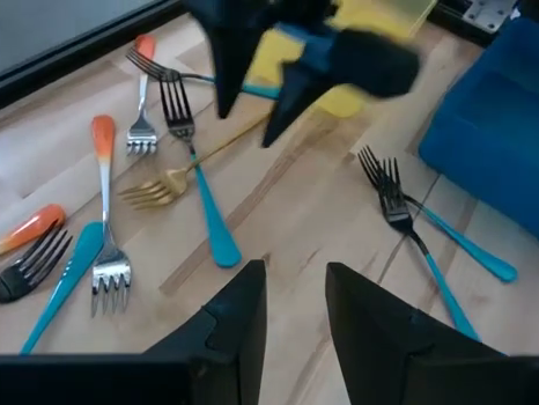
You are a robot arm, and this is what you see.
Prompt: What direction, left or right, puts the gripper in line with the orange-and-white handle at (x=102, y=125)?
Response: left

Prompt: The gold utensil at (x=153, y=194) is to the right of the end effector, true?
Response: no

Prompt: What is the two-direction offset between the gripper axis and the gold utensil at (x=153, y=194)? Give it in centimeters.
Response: left by 10.3 centimeters and down by 3.8 centimeters

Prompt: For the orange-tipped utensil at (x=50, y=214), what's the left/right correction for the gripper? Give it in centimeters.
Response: left by 17.4 centimeters

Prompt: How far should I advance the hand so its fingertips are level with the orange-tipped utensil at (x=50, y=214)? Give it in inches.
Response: ~6.7 inches

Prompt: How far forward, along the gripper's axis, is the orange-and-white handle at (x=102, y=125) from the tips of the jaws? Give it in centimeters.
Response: ~25.3 centimeters

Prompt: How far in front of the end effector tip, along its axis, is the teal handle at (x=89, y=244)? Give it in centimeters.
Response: ~15.6 centimeters

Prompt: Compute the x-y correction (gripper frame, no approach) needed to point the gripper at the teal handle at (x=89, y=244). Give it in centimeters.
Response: left by 14.0 centimeters and down by 6.2 centimeters

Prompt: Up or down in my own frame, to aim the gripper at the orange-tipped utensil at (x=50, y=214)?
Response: down

